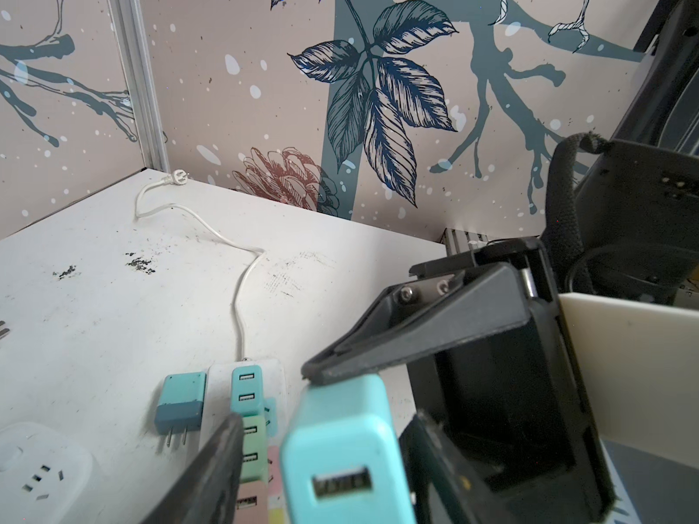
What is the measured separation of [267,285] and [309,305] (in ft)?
0.24

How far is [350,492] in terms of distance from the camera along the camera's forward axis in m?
0.06

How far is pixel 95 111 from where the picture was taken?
1.768 ft

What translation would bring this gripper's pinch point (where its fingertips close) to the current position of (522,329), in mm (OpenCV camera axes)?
(72, -26, 20)

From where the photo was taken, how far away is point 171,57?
57.1cm

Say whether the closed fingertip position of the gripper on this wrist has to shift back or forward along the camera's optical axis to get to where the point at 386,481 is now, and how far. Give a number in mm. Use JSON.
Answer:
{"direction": "back", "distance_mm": 32}

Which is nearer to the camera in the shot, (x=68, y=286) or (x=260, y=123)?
(x=68, y=286)

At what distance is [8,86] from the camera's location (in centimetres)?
40.2

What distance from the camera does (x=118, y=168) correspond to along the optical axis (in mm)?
618

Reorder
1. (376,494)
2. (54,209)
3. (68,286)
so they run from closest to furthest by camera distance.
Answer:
(376,494), (68,286), (54,209)

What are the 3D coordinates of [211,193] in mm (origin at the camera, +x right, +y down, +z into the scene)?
(-308, -142, 625)

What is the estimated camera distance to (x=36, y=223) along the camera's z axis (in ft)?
1.47

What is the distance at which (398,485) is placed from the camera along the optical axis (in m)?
0.06

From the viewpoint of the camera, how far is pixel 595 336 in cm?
11.9

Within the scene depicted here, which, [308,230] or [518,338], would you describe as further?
[308,230]

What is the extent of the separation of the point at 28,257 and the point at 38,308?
11.7 centimetres

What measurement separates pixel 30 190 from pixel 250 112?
0.41 metres

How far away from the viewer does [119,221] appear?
49.3cm

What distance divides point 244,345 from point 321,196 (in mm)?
417

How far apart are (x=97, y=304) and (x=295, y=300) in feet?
0.85

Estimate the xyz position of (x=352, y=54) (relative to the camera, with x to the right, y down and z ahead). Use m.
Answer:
(0.002, -0.343, 0.515)

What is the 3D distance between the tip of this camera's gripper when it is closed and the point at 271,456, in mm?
195

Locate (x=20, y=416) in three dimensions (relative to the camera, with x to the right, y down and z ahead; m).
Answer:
(-0.309, 0.136, 0.253)

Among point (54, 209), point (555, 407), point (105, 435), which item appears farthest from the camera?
point (54, 209)

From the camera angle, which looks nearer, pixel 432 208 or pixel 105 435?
pixel 105 435

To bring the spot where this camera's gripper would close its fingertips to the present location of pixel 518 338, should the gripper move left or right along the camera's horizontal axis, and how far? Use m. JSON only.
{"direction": "right", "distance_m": 0.071}

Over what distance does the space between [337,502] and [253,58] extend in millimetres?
658
